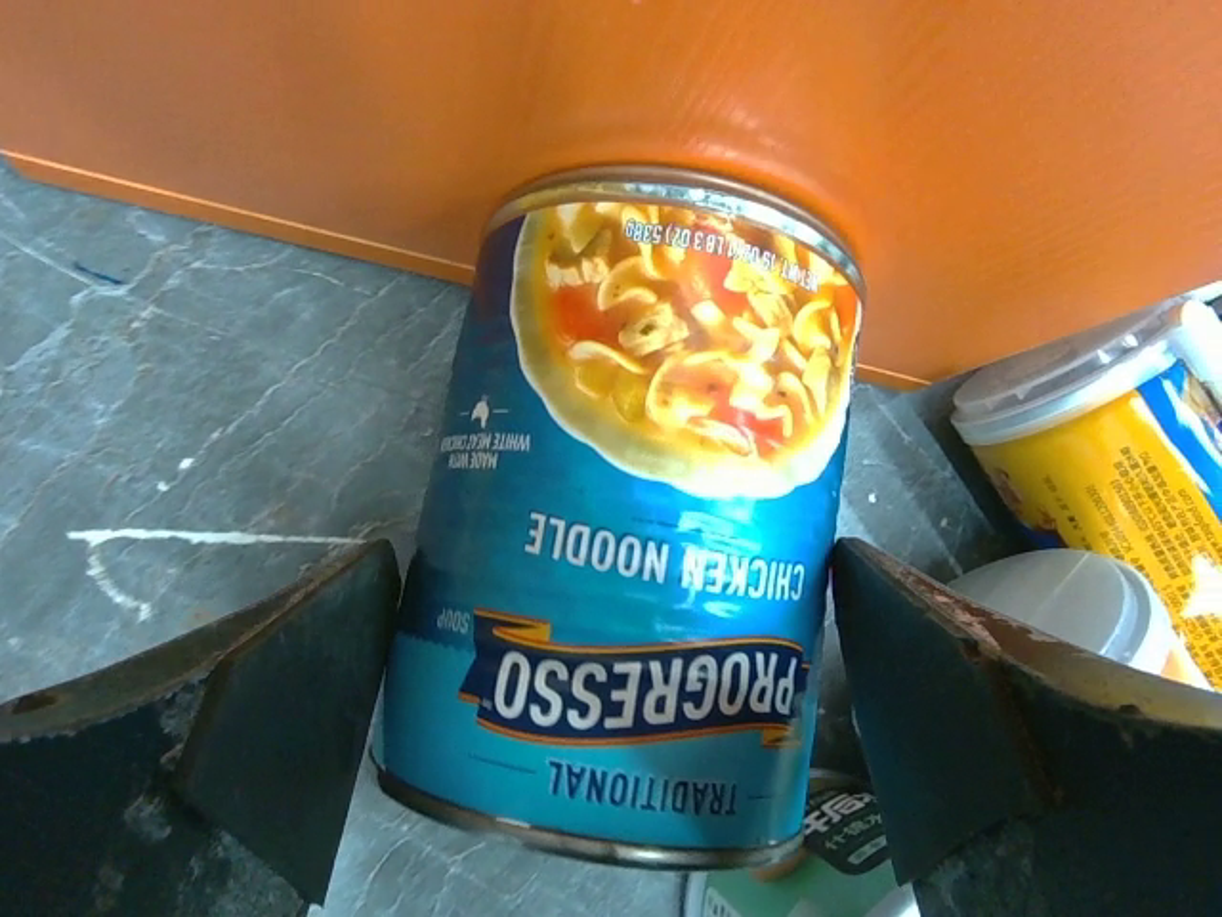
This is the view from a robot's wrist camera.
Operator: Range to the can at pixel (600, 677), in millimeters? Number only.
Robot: 109
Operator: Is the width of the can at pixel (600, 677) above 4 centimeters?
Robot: yes
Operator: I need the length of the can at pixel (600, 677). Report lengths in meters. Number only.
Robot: 0.108
